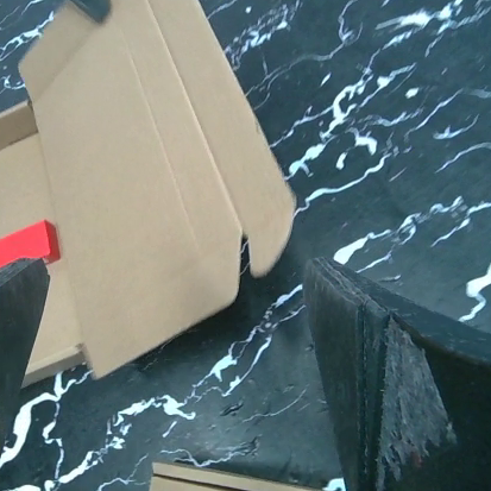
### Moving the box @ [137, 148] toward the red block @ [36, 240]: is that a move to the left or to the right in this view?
left

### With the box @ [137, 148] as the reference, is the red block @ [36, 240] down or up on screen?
down

